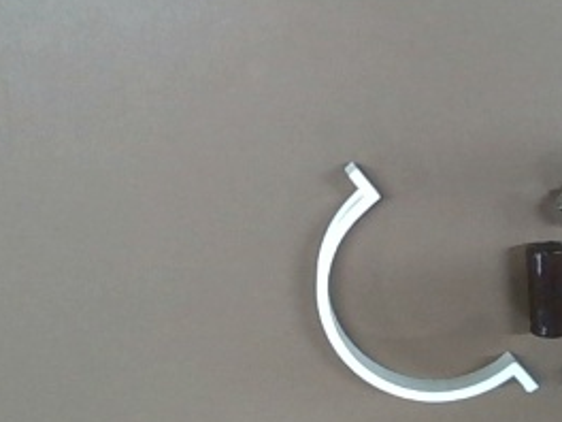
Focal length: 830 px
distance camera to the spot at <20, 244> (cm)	58.5
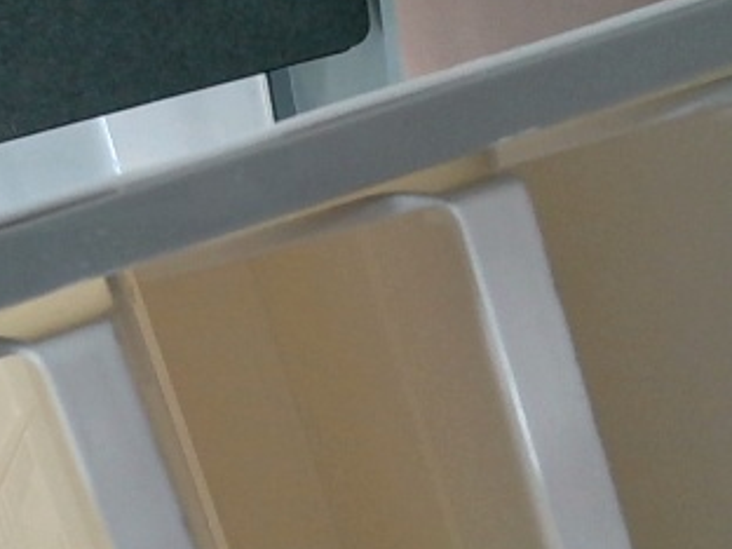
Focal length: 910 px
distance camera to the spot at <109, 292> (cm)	12.7
